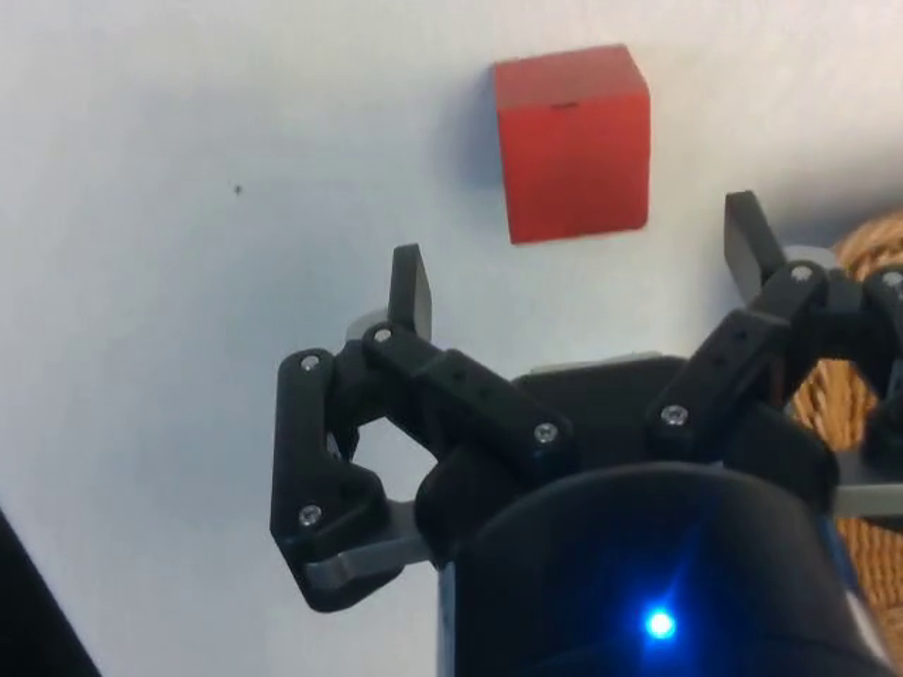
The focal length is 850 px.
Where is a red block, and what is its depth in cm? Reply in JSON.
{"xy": [572, 141], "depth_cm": 28.0}
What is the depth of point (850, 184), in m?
0.345
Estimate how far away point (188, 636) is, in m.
0.506
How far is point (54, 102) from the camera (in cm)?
32.4
